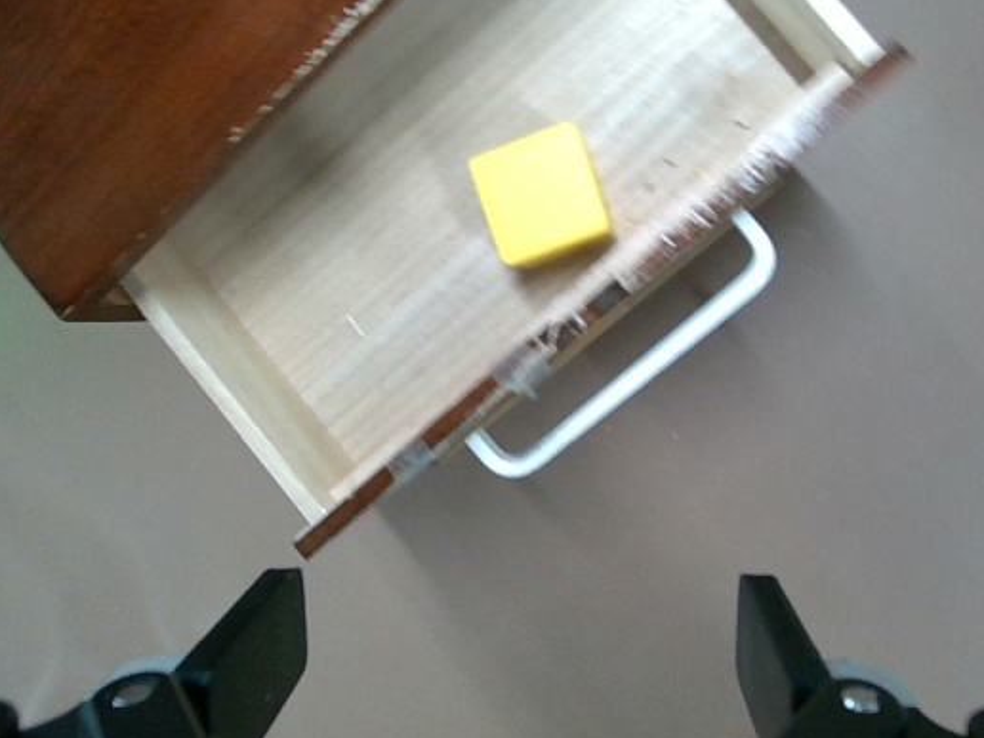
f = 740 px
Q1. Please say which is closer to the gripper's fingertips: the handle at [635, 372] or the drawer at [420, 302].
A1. The handle

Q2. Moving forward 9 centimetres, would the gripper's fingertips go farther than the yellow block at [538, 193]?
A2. No

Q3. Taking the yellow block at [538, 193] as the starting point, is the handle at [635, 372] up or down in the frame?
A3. Down

